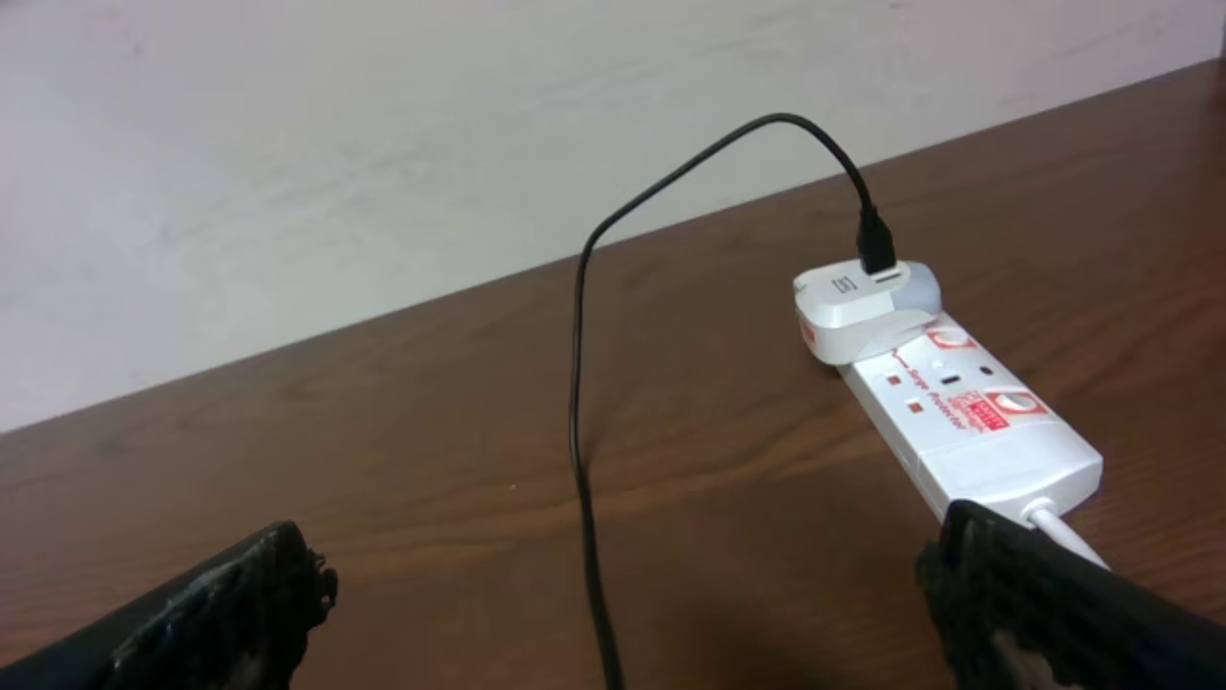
(1) checking depth order, the white power strip seen at (985, 447) or the white adapter seen at (866, 313) nearer the camera?
A. the white adapter B. the white power strip
Solution: B
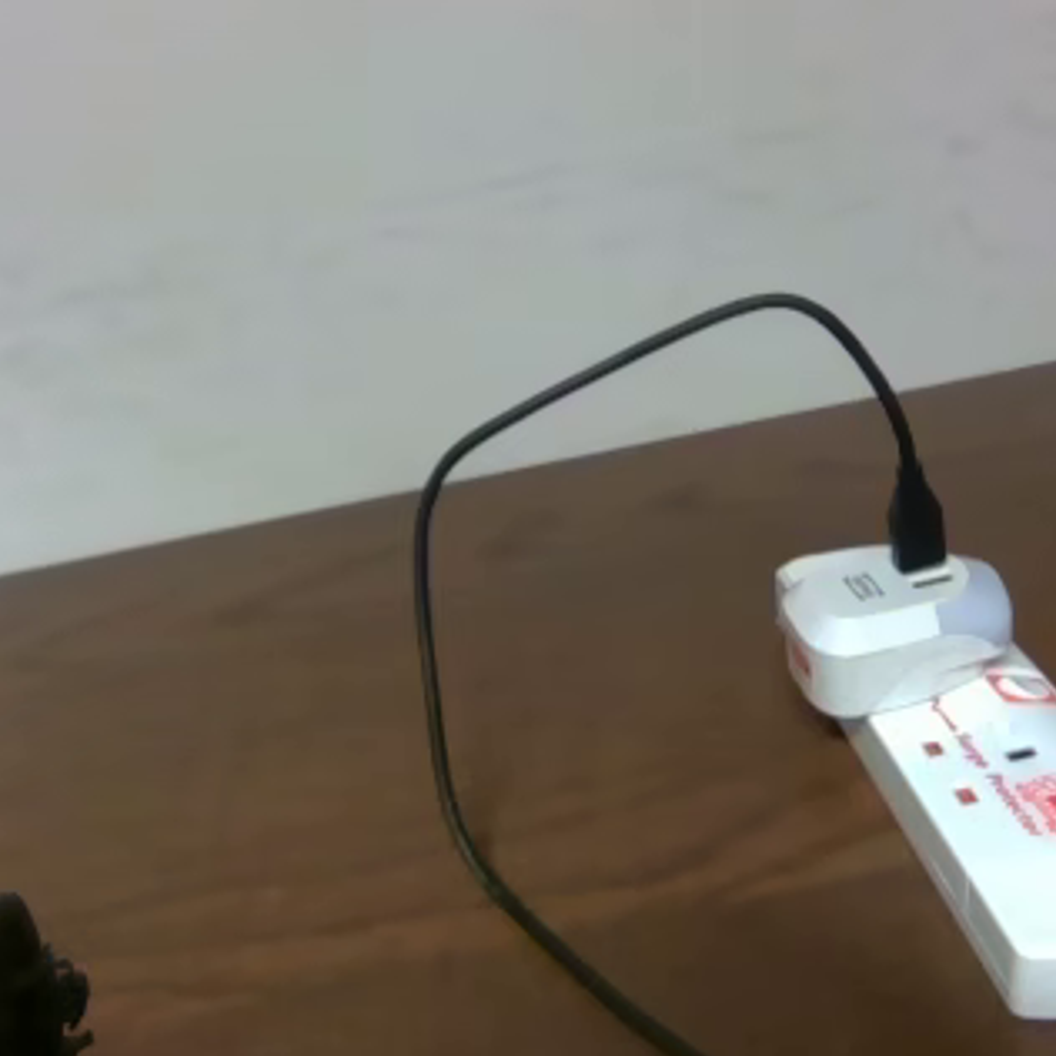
(2) checking depth order, the white power strip seen at (1054, 847) or the white plug adapter seen at (890, 636) nearer the camera?
A. the white power strip B. the white plug adapter
Solution: A
